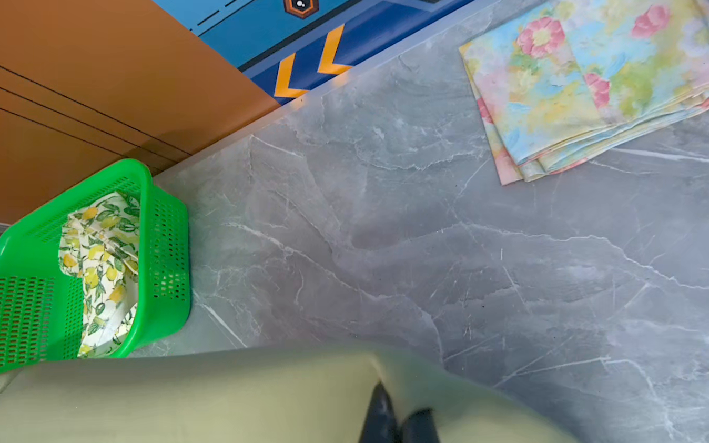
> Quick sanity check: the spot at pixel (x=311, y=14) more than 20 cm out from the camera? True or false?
True
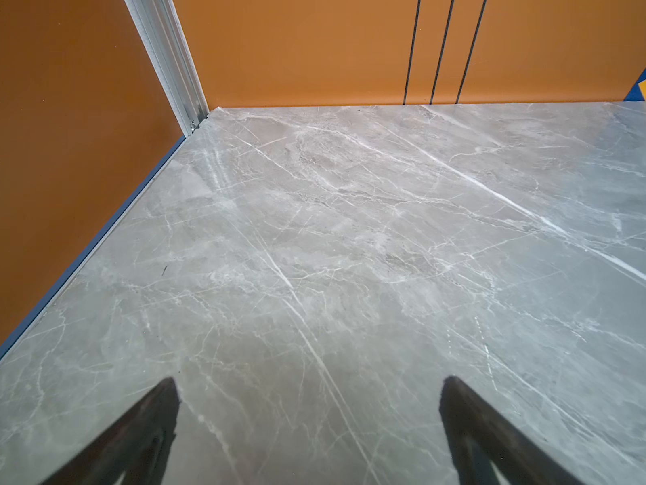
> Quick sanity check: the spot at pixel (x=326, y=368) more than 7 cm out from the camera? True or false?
True
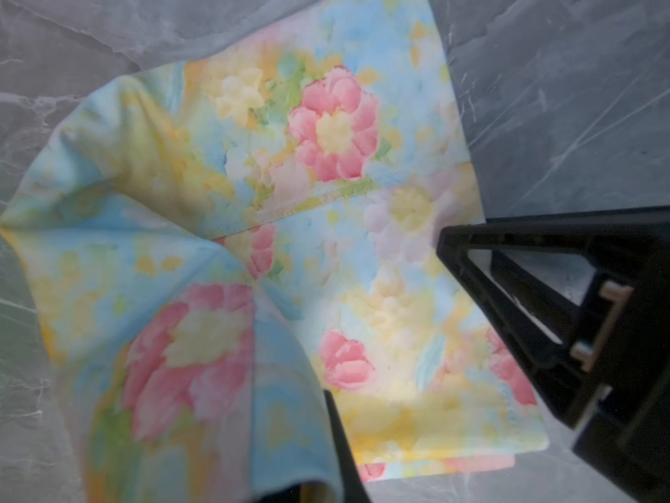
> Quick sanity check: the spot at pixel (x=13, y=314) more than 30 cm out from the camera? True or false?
False
